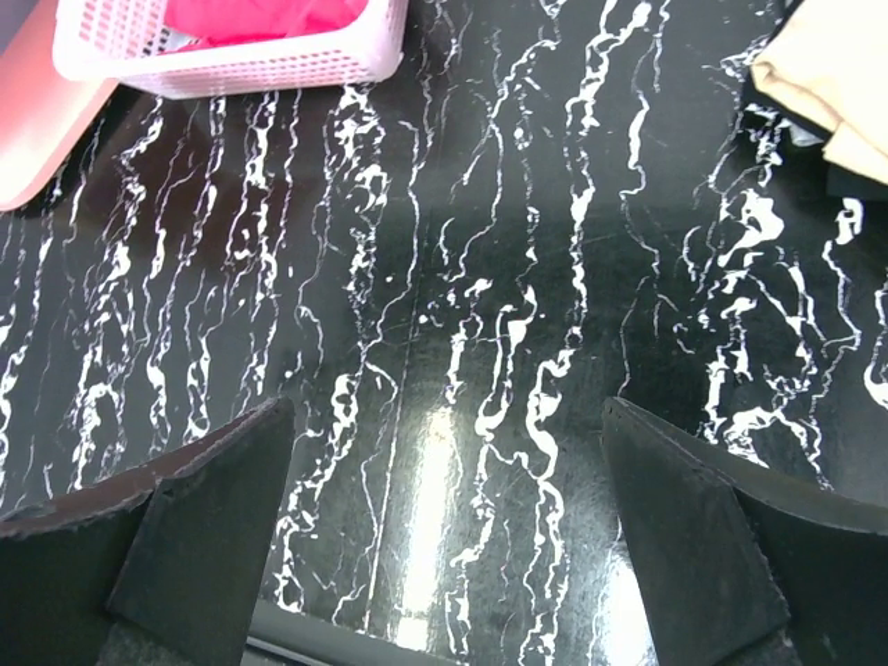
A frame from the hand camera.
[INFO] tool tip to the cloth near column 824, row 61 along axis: 9.6 in
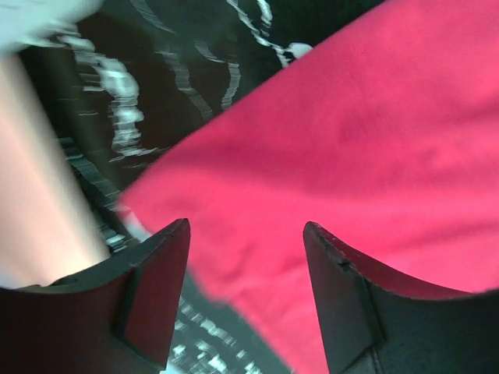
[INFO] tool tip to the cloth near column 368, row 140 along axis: 1.5 in
